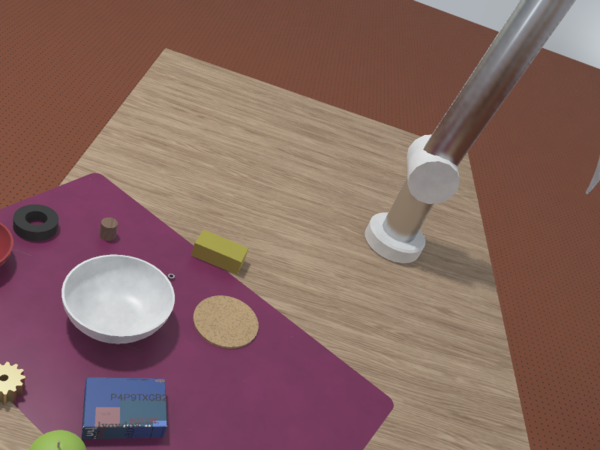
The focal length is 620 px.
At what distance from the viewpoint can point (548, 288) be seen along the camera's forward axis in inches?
95.30

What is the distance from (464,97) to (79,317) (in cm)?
67.8

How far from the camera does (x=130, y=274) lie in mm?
910

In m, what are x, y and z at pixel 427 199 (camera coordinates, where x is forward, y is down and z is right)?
(1.091, -0.044, 0.226)

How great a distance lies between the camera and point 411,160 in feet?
3.587

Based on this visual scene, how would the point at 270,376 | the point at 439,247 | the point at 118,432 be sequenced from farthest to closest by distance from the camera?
the point at 439,247 > the point at 270,376 > the point at 118,432

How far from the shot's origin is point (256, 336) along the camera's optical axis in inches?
36.65

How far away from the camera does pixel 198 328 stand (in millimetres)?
902

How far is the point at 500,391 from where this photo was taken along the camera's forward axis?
1002 mm

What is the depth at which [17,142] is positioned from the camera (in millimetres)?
2095

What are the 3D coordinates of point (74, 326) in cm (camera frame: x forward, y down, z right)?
(84.4, 13.9, -30.8)

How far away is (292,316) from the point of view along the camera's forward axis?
0.986 metres

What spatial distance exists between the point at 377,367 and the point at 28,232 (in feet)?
1.865

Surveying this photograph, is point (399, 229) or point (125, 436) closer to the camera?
point (125, 436)

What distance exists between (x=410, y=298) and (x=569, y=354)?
131.9cm

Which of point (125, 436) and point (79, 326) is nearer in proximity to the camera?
point (125, 436)

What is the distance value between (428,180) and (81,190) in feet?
1.959

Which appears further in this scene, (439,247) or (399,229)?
(439,247)

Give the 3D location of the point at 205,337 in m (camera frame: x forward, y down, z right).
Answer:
(0.894, 0.163, -0.136)

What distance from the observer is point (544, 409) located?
6.261 ft

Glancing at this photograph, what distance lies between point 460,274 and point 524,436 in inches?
13.75

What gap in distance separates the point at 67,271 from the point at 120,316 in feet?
0.378

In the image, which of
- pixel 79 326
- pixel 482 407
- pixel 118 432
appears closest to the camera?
pixel 118 432
